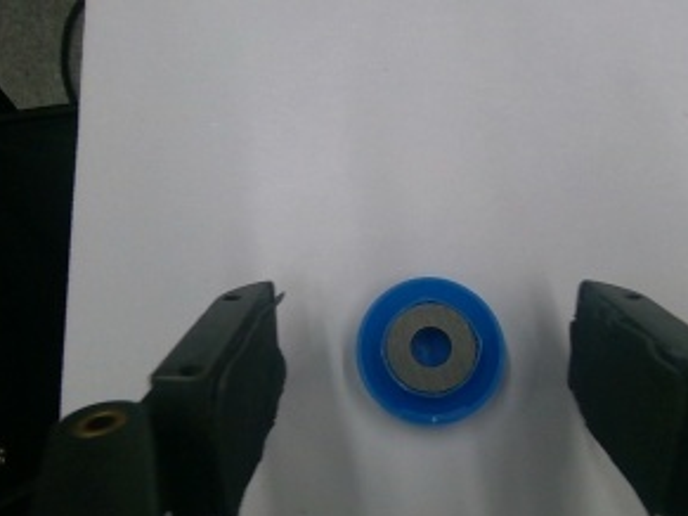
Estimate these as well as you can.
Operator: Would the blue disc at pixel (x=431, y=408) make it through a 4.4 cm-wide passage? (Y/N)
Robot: Y
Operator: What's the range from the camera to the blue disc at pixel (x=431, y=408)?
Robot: The blue disc at pixel (x=431, y=408) sits about 9.8 cm away.
